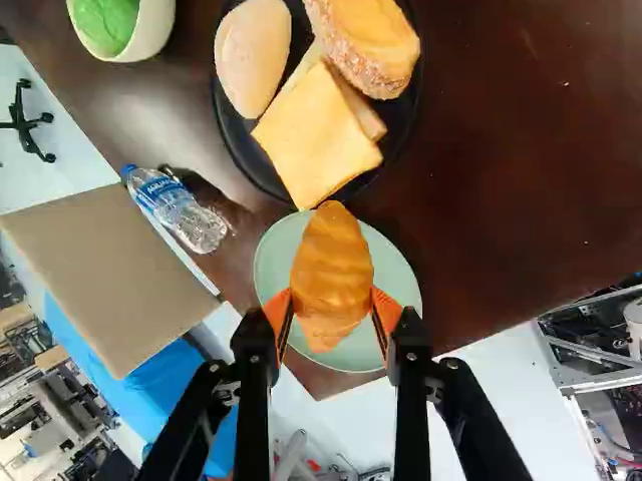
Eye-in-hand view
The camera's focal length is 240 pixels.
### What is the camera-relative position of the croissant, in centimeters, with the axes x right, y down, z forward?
(0.1, 1.6, 16.4)

